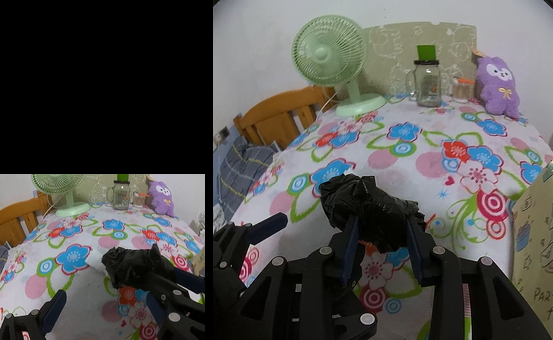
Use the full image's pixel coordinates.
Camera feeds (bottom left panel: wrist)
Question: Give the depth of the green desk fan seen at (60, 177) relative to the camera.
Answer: 0.256 m.

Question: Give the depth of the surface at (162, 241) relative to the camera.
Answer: 0.264 m.

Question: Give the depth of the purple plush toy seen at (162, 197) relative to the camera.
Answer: 0.392 m.

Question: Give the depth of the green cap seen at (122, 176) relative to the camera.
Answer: 0.334 m.

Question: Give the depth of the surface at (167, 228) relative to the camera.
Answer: 0.329 m.

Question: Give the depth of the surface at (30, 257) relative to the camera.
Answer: 0.231 m.

